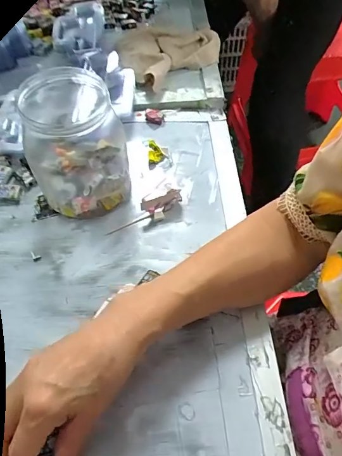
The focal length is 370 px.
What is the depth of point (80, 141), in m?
0.33
